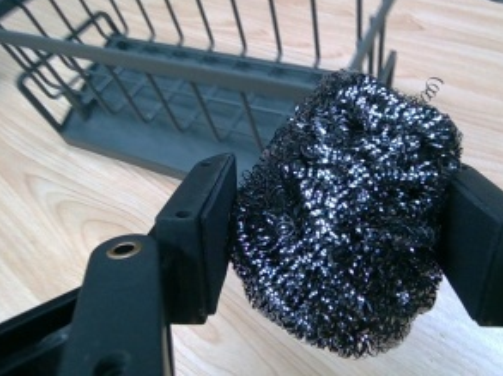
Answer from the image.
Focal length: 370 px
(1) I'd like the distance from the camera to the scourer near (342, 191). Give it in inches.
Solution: 3.1 in.
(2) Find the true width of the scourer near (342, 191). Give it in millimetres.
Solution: 48 mm.
